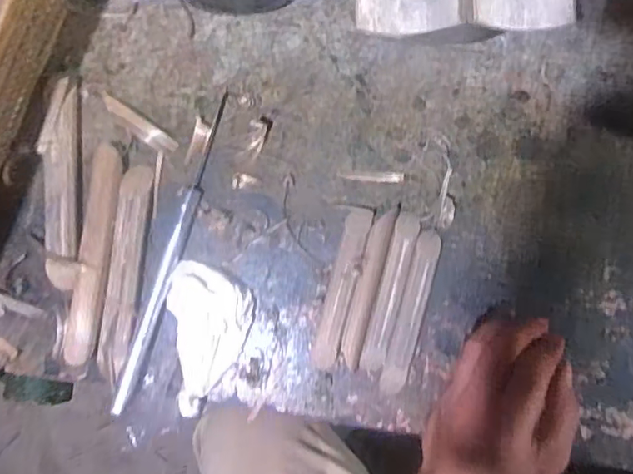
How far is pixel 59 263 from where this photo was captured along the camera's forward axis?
0.430 m

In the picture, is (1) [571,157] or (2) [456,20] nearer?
(2) [456,20]

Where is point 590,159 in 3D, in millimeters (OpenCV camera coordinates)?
(203, -58, 418)

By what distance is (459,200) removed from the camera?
1.389 ft

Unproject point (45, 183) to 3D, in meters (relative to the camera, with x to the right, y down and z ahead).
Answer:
(-0.195, -0.039, 0.431)

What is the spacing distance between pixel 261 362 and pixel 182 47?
0.789ft

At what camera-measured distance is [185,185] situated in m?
0.432

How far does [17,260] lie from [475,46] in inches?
14.79

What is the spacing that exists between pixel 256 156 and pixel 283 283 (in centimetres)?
9.6

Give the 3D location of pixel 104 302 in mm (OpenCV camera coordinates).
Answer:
(-151, 47, 424)

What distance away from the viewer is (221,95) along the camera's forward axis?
0.438 m

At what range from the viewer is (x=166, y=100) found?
436 mm

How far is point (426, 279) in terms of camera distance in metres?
0.417

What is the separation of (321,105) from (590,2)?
0.217 meters

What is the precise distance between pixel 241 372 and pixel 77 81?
0.241 m

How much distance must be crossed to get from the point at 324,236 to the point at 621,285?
225mm

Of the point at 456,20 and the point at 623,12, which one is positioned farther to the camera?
the point at 623,12

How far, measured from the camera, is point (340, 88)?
0.432m

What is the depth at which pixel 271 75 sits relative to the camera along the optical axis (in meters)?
0.436

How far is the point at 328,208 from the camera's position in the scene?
1.408 feet
